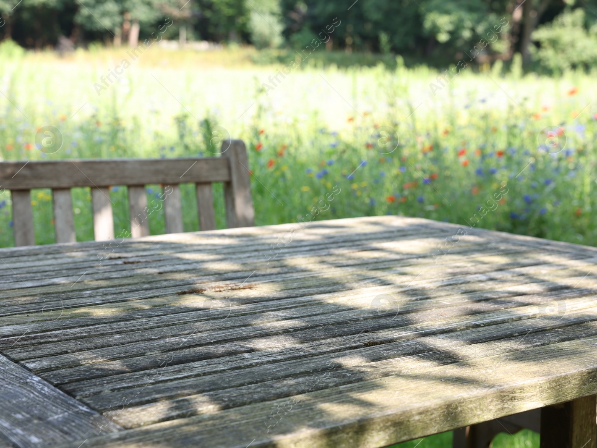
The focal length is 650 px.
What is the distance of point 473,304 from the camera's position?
1.40 meters

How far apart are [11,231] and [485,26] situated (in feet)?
84.0

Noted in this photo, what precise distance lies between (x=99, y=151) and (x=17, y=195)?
2.88m

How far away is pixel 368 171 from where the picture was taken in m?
4.81

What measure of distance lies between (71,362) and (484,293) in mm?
916

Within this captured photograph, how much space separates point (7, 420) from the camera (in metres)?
0.84

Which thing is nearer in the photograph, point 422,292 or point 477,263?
point 422,292

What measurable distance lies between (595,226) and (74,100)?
5025 mm

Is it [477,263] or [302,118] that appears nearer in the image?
[477,263]

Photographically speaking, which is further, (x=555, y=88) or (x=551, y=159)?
(x=555, y=88)

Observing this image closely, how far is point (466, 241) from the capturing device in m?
2.14

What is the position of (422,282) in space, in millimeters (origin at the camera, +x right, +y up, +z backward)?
(303, -143, -1591)

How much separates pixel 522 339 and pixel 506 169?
3.76 meters

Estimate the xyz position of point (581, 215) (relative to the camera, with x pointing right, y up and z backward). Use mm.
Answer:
(1903, 59, -4372)

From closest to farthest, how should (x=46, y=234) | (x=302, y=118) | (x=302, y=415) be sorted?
(x=302, y=415), (x=46, y=234), (x=302, y=118)

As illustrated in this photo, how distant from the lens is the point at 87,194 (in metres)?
4.51

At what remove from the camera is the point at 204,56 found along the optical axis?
90.5 feet

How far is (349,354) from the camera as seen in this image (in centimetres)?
109

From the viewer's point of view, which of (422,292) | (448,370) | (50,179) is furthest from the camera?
(50,179)

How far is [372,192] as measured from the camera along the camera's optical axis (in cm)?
457

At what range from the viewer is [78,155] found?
16.3 feet

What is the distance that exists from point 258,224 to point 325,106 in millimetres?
3847

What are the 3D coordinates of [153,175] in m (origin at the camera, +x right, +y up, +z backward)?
(-0.54, 0.18, -2.45)
